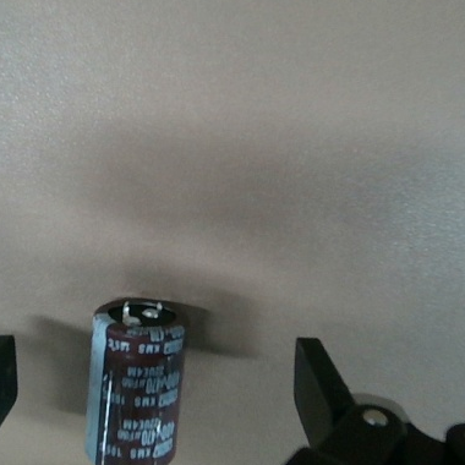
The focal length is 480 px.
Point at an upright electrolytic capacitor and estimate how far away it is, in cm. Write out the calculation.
Position in the image: (138, 382)
Opposite edges: (88, 383), (181, 388)
Size in the image = √((181 - 88)² + (388 - 383)²) = 93 px
Physical size ≈ 2.8 cm
Distance from the camera = focal length · physical size / size in the image = 480 · 2.8 / 93 = 14.5 cm
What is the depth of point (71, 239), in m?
0.161
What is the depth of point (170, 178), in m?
0.160
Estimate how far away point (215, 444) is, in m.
0.170
